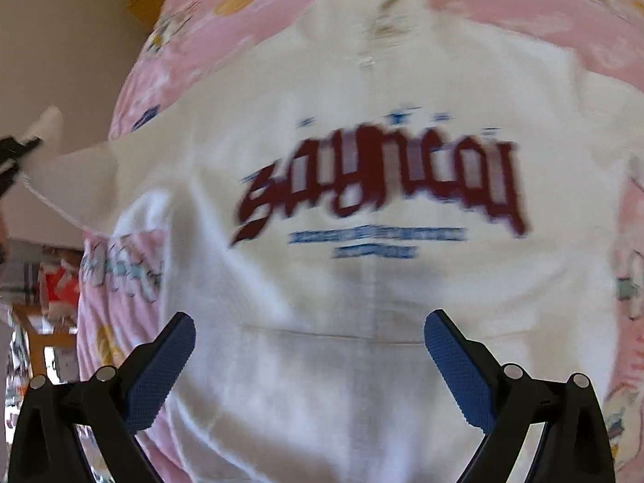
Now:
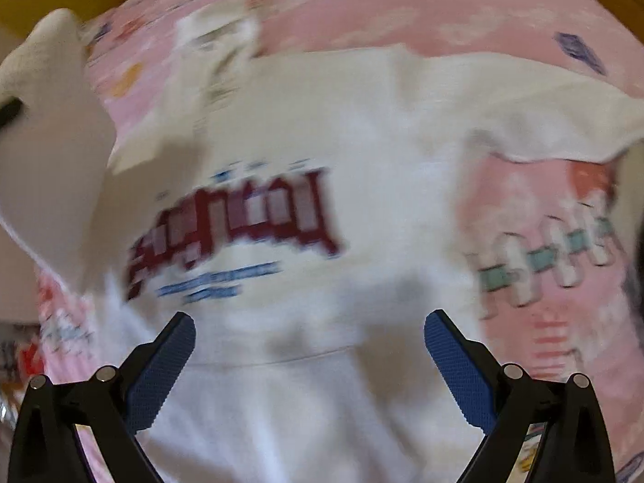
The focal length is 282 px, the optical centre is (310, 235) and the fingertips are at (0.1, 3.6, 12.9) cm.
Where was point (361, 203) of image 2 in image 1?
[547, 189]
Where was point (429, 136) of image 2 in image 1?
[599, 146]
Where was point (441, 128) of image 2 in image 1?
[608, 143]
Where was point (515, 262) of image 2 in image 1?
[637, 279]
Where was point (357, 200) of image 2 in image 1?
[543, 186]
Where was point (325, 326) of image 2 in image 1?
[503, 308]
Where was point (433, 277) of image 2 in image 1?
[596, 276]
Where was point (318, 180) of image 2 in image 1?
[510, 154]
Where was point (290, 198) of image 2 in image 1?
[483, 163]
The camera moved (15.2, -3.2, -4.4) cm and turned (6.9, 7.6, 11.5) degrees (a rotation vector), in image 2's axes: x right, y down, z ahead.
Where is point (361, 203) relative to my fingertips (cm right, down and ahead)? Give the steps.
In image 1: (547, 189)
Lens distortion: too large to triangulate
Depth ≈ 29.5 cm
Right of the camera = (x − centre x) × depth / focal length = (361 − 310) × 29.5 / 282 = 5.3 cm
Down from the camera = (y − centre y) × depth / focal length = (203 − 235) × 29.5 / 282 = -3.3 cm
Offset = (right, down, depth) − fingertips = (5.3, -3.3, 29.5) − (0.1, 3.6, 12.9) = (5.2, -6.9, 16.6) cm
Between the fingers? no
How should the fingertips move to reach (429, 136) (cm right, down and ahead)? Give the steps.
In image 1: (599, 146)
Lens distortion: too large to triangulate
Depth ≈ 28.4 cm
Right of the camera ≈ 13.4 cm
Down from the camera ≈ -11.1 cm
Offset = (right, down, depth) − fingertips = (13.4, -11.1, 28.4) − (0.1, 3.6, 12.9) = (13.3, -14.7, 15.5) cm
Between the fingers? no
